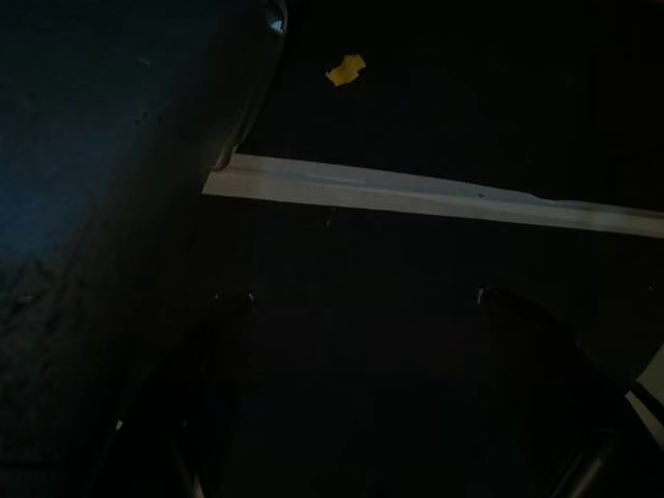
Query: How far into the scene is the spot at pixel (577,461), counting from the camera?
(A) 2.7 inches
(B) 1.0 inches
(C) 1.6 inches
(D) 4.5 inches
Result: A
